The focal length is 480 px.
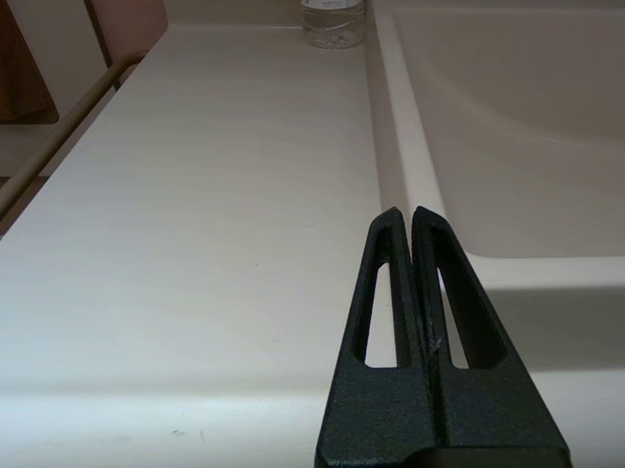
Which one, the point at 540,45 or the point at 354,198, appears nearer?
the point at 354,198

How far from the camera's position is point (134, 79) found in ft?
1.47

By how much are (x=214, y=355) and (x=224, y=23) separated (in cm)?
45.0

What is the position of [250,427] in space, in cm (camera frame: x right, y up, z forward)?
(-2.4, -7.7, 18.9)

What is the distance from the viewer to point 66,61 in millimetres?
603

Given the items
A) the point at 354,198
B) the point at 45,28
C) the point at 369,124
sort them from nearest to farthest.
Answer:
the point at 354,198 < the point at 369,124 < the point at 45,28

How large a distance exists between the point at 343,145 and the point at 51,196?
0.640 ft

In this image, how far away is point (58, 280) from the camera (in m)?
0.26

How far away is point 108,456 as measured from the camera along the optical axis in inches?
7.30

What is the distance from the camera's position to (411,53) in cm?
43.0

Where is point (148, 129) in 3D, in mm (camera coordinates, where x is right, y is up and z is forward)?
(-124, 80, 379)

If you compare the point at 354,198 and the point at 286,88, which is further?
the point at 286,88

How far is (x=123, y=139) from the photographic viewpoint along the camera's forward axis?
36.7 centimetres

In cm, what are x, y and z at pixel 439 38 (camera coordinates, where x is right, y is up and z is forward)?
(11.7, 17.9, 42.6)

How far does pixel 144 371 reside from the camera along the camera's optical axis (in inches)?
8.42

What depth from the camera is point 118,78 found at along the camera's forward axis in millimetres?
574

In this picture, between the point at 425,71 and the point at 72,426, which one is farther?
the point at 425,71

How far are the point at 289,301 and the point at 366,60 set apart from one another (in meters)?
0.30

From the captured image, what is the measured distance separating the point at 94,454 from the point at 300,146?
23.7 cm

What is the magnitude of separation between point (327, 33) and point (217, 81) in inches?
5.32

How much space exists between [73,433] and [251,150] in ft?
0.71

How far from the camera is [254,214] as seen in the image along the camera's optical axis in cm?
29.7

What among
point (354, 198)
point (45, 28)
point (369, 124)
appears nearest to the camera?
point (354, 198)
